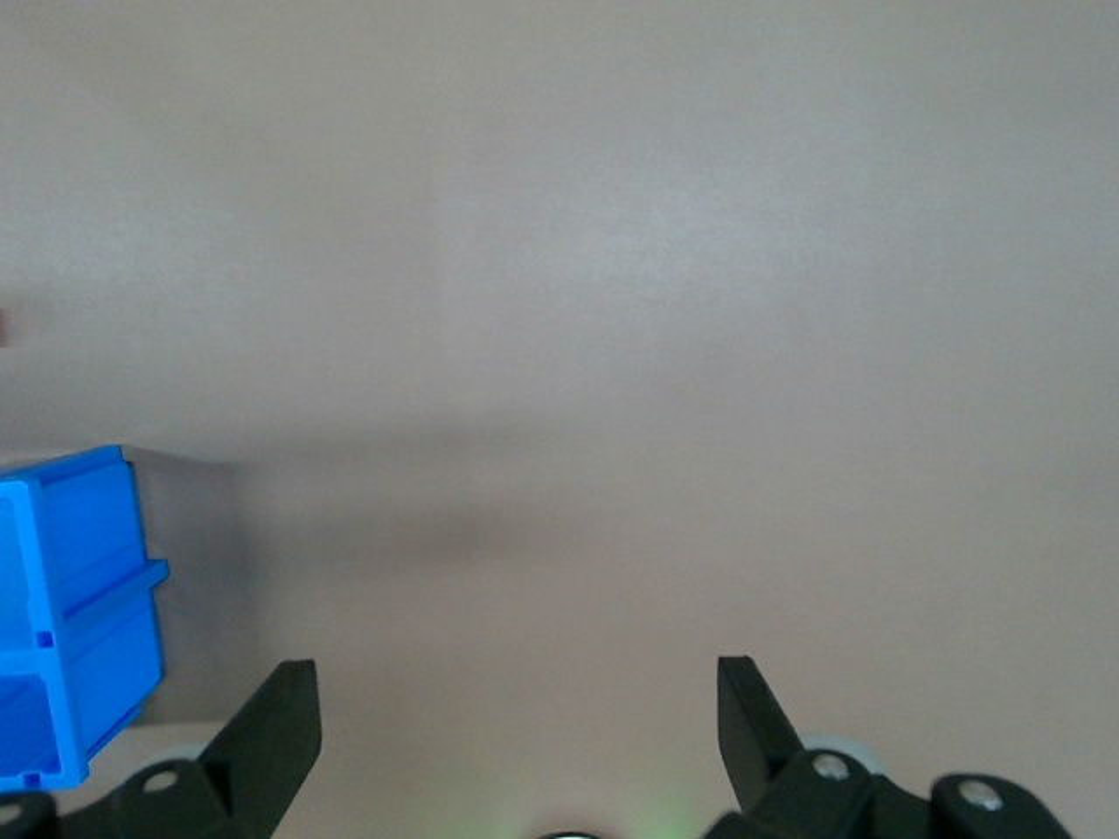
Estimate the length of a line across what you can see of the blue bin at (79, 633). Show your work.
Actual size ≈ 26.1 cm
Opposite edges: (83, 453), (83, 778)
Apparent size = 778 − 453 = 325 px
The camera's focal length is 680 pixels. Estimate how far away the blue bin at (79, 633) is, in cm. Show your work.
Depth = focal length × actual size ÷ apparent size = 680 × 26.1 ÷ 325 = 54.6 cm
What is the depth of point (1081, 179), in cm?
59.9
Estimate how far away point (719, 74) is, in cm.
58.7
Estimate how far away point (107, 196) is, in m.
0.602
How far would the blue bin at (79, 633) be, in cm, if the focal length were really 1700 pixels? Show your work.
Depth = focal length × actual size ÷ apparent size = 1700 × 26.1 ÷ 325 = 136.5 cm
